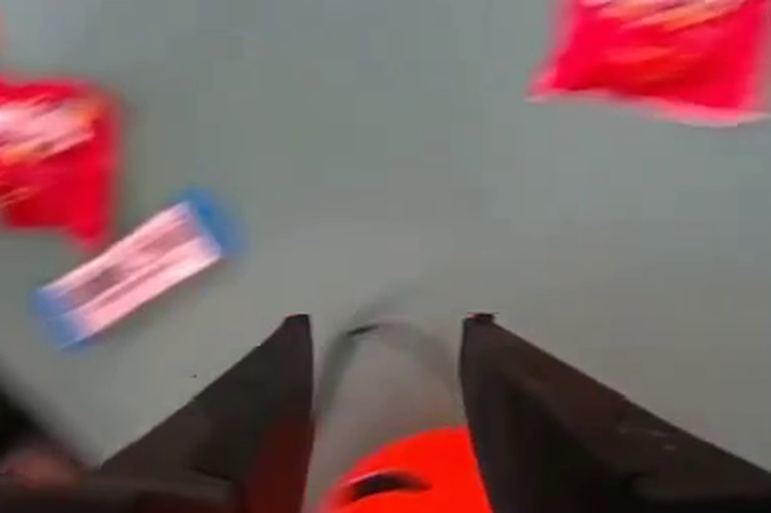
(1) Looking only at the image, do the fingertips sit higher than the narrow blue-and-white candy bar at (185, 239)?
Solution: no
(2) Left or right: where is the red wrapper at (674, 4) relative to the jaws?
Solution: right
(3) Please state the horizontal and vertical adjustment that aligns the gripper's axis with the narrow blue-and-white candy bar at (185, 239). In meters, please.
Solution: left: 0.075 meters; down: 0.046 meters
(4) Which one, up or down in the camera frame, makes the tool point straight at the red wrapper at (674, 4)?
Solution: up
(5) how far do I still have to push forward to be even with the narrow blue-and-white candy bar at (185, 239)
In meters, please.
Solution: 0.174 meters
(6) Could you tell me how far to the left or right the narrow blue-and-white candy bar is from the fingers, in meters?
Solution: left: 0.075 meters
